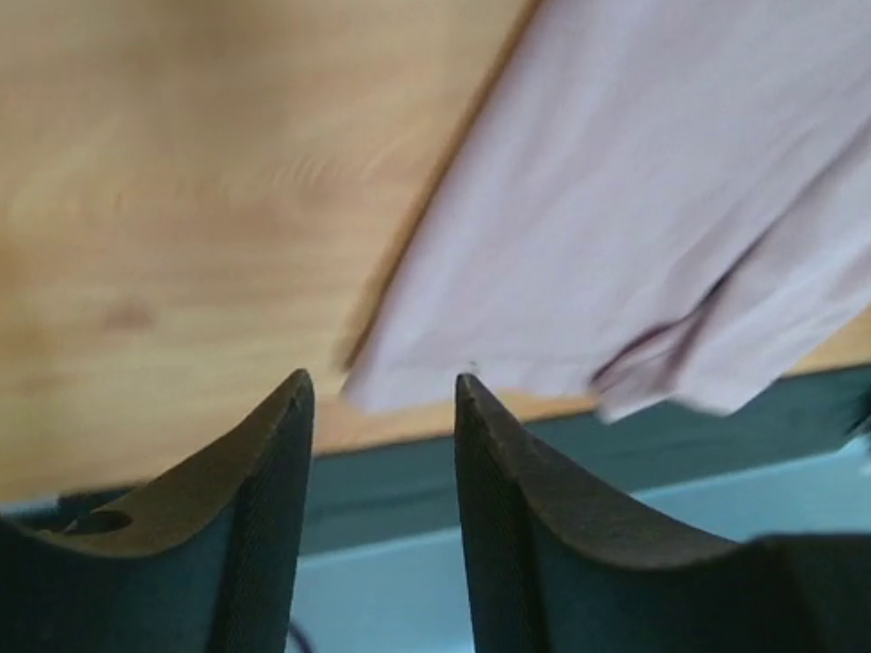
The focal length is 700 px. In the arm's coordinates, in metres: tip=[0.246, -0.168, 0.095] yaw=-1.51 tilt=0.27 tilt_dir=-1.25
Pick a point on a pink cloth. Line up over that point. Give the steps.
Pink cloth: pixel (700, 170)
Going straight down, the gripper lands at: (316, 177)
Gap right in the picture ≈ 0.131 m
Gap up in the picture ≈ -0.019 m
Picture right, in the arm's axes = (cos(yaw), sin(yaw)) = (cos(-1.51), sin(-1.51)) = (0.061, -0.998)
Picture up, in the arm's axes = (-sin(yaw), cos(yaw)) = (0.998, 0.061)
Move = gap right × picture right + gap up × picture up = 0.131 × (0.061, -0.998) + (-0.019) × (0.998, 0.061) = (-0.011, -0.132) m
New position = tip + move = (0.246, -0.168) + (-0.011, -0.132) = (0.235, -0.300) m
Distance to move = √((-0.011)² + (-0.132)²) = 0.132 m
Lined up before moving (within 0.02 m)? 0.132 ≥ 0.02, so no
